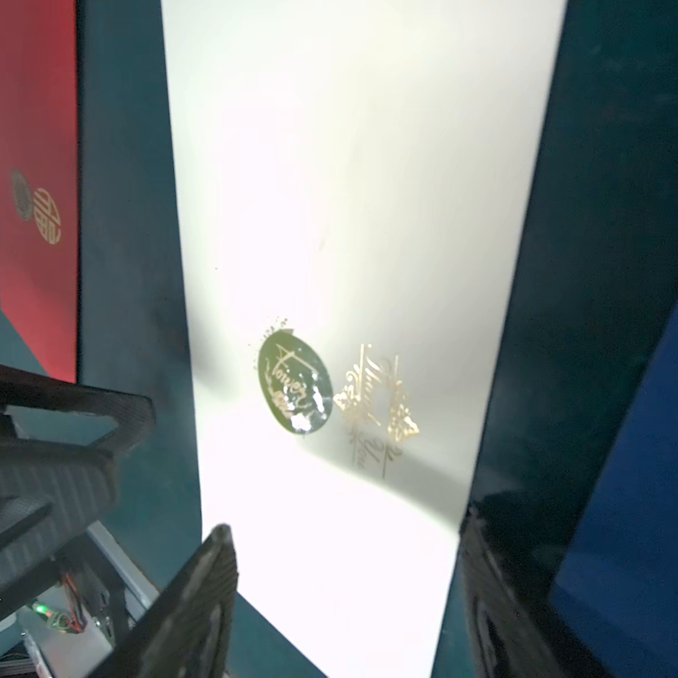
Q: Which direction should the red envelope be nudged, left or right, to bring it sideways toward the round dark-green seal in the picture? Format: JSON
A: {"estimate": "right"}
Q: A point one quarter of the way from the round dark-green seal toward the red envelope lies on which side of the round dark-green seal, left or right? Format: JSON
A: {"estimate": "left"}
